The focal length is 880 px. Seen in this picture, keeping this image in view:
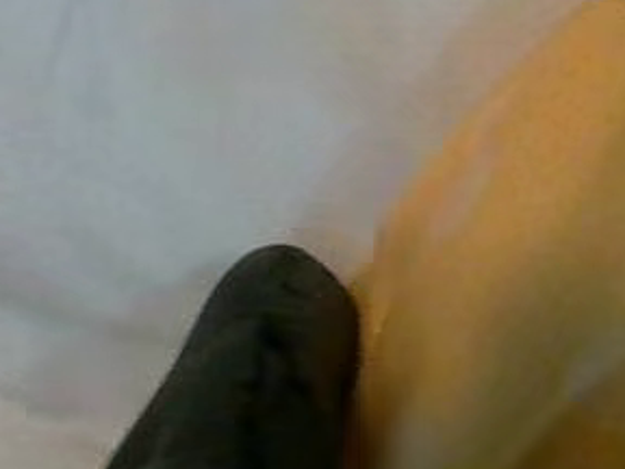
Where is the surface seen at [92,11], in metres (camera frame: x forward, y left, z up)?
(0.101, 0.024, 0.024)

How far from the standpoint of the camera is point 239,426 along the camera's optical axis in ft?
0.217

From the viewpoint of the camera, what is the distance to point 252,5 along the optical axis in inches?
4.30

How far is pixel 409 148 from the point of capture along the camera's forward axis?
3.77 inches

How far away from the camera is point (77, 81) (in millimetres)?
101

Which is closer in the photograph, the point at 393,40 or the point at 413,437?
the point at 413,437

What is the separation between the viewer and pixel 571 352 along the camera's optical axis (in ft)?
0.243

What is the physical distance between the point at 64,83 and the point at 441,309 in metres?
0.052

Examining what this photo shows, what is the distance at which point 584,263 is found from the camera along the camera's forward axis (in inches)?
2.93

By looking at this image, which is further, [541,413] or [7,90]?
[7,90]

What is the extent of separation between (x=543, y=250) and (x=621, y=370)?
1.2 centimetres

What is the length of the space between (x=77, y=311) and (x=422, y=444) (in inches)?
1.99

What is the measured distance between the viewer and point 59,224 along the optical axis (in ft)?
0.340

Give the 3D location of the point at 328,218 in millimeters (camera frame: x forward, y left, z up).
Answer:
(97, -2, 2)

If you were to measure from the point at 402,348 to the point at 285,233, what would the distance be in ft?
0.088

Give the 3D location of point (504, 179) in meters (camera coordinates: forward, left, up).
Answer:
(0.077, -0.017, 0.005)

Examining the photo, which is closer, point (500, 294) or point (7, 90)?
point (500, 294)

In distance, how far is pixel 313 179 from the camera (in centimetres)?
10.0

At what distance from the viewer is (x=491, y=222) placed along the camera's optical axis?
0.251 ft

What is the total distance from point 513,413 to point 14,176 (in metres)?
0.062

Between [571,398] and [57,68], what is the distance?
66 millimetres
